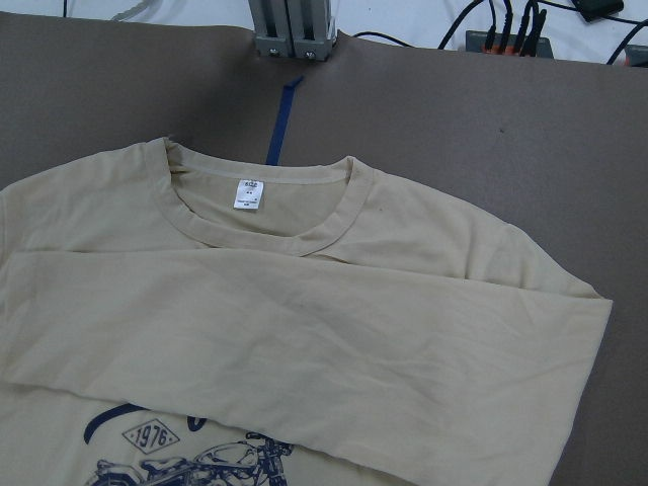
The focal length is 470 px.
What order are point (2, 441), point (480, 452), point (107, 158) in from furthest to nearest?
point (107, 158) → point (2, 441) → point (480, 452)

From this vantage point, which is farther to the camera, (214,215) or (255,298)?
(214,215)

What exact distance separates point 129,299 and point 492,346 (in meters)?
0.27

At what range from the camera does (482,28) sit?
21.63 inches

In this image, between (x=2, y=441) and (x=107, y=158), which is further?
(x=107, y=158)

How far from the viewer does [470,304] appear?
1.103 ft

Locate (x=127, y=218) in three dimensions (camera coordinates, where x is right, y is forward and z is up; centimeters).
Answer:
(-16.1, 38.0, 1.9)

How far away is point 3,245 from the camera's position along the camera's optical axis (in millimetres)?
377

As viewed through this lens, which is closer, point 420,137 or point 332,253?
point 332,253

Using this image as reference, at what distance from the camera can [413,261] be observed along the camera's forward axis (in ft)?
1.17

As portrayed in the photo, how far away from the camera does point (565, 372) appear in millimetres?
315

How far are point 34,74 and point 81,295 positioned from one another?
232mm

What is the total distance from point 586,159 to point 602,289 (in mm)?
108

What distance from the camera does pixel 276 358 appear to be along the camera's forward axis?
333 mm

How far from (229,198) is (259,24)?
0.15 meters

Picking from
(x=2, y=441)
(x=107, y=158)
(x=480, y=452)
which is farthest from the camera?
(x=107, y=158)

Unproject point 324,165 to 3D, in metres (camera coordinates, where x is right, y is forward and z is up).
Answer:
(-0.001, 0.390, 0.063)

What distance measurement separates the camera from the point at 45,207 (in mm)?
385

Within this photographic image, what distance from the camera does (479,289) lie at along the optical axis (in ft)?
1.11

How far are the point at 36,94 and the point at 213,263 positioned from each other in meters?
0.25

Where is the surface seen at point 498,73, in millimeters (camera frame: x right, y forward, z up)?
(153, 412, 148)

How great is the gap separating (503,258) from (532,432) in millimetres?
121

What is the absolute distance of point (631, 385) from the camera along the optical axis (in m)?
0.32
